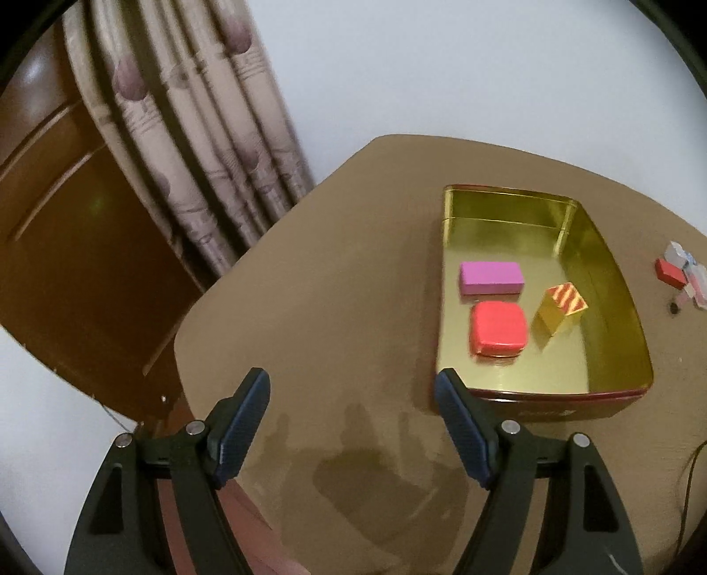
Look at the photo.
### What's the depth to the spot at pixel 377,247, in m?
Approximately 0.310 m.

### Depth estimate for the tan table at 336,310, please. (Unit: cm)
Roughly 26.6 cm.

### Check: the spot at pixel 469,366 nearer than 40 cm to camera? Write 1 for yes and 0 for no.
1

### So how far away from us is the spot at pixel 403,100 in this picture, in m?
Somewhere near 0.466 m.

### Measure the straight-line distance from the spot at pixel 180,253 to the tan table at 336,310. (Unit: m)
Close to 0.533 m.

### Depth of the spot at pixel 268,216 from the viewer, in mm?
Looks like 772 mm.

